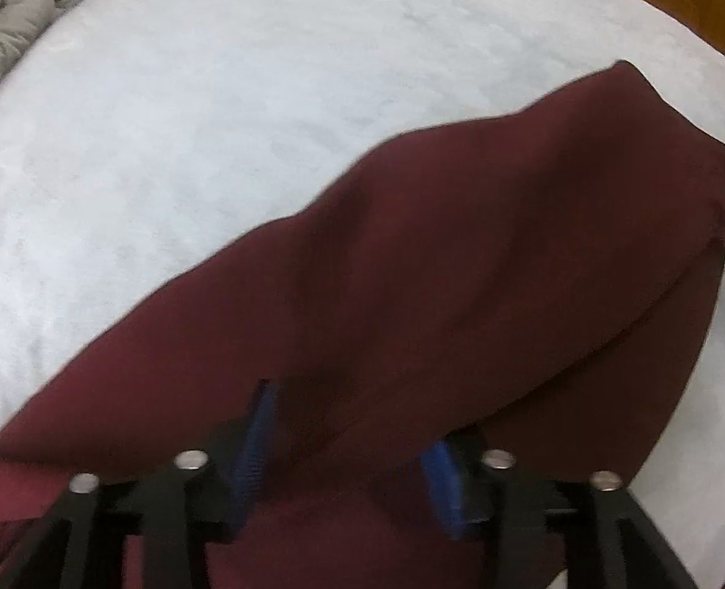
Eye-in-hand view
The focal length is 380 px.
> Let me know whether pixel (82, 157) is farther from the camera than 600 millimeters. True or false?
false
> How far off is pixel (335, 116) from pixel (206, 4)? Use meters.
Close to 0.373 meters.
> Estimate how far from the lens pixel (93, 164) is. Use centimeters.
About 25.3 centimeters.
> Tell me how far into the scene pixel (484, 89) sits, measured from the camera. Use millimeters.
Looks like 216 millimeters.
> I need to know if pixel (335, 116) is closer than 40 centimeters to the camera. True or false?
true
